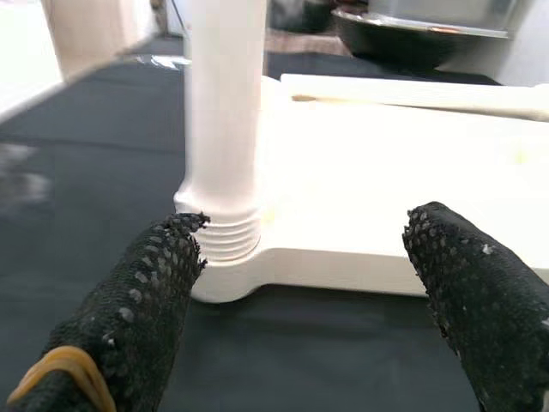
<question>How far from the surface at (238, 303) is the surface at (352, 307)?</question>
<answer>66 mm</answer>
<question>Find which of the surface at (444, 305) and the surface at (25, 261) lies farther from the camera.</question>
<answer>The surface at (25, 261)</answer>
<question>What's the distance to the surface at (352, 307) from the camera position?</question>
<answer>199 mm</answer>
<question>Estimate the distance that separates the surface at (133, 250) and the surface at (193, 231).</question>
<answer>20 mm</answer>
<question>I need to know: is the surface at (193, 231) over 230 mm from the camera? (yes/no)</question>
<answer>No</answer>
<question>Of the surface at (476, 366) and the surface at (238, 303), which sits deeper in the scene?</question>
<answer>The surface at (238, 303)</answer>
